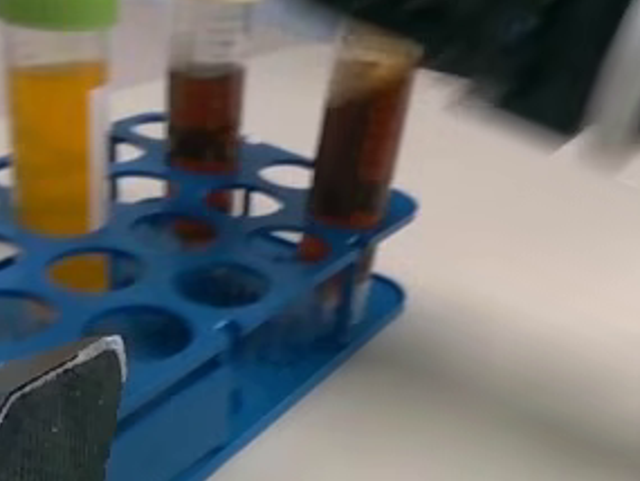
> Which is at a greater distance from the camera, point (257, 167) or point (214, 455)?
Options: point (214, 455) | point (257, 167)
point (257, 167)
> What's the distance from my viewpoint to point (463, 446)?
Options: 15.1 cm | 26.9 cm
26.9 cm
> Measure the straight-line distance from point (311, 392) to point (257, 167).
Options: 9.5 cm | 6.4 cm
9.5 cm
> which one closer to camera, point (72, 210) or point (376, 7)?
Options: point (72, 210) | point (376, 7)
point (376, 7)
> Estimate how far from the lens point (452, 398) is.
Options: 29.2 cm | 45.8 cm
29.2 cm
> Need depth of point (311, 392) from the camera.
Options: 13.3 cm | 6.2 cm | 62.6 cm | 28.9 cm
28.9 cm
